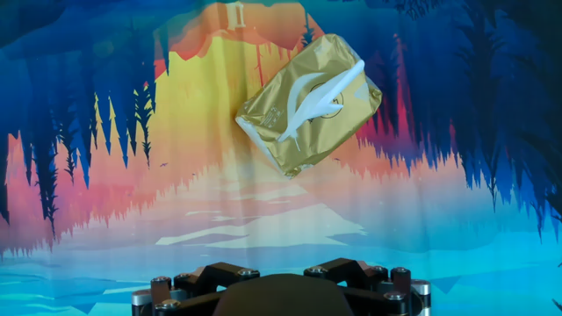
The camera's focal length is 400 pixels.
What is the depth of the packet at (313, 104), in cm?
37.9
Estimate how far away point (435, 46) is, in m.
0.439
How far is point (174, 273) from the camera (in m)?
0.438
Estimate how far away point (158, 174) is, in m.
0.436
